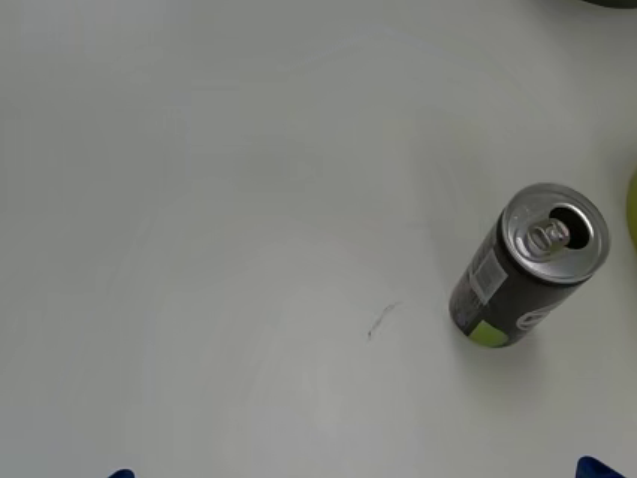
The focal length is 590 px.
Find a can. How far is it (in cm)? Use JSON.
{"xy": [539, 248], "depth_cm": 26.9}
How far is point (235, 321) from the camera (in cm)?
33.6
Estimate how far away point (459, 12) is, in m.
0.46
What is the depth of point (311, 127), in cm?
39.4
